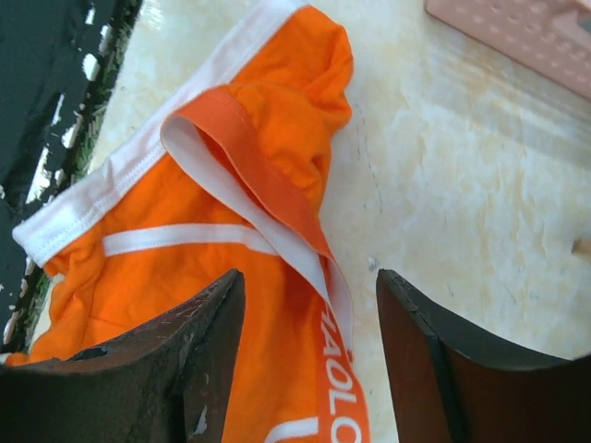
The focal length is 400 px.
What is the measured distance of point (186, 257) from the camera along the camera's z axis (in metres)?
0.202

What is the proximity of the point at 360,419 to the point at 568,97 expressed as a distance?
291 mm

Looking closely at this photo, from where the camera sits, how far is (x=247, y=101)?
187 millimetres

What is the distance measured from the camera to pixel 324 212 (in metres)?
0.237

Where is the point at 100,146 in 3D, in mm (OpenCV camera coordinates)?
(-94, -36, 199)

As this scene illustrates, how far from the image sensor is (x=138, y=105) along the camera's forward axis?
0.205m

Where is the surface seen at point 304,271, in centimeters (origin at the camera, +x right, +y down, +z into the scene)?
(0.5, 2.5, 20.3)

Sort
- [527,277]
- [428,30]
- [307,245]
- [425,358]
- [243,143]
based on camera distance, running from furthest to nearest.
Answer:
[527,277] > [428,30] > [307,245] > [243,143] > [425,358]

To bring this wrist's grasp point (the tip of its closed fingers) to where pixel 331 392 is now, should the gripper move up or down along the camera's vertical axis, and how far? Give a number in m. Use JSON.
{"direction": "down", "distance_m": 0.076}

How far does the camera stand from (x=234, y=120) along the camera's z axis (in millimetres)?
179

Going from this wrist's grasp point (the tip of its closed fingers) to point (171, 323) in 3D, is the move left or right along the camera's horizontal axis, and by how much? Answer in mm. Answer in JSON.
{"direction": "left", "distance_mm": 36}

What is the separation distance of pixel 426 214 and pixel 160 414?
0.223 m

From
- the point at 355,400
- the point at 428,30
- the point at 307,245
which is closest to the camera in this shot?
the point at 307,245

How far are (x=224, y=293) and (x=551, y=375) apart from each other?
3.68 inches

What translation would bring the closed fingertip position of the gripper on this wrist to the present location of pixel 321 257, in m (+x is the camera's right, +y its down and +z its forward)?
(0.008, -0.002, 0.065)

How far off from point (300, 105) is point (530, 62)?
0.193 m

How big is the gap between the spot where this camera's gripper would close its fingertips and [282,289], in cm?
6.9

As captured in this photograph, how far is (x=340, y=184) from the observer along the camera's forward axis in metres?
0.240

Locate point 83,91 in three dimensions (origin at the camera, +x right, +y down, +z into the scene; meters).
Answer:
(-0.100, -0.061, 0.196)

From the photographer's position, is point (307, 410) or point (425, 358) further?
point (307, 410)

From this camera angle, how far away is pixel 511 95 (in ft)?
0.932

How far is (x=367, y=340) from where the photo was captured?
24.7 cm

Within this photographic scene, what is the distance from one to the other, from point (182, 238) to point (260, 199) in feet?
0.158

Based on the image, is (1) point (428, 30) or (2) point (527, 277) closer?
(1) point (428, 30)

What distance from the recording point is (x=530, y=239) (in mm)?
292

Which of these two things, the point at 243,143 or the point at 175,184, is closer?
the point at 243,143

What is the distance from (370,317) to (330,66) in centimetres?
15.0
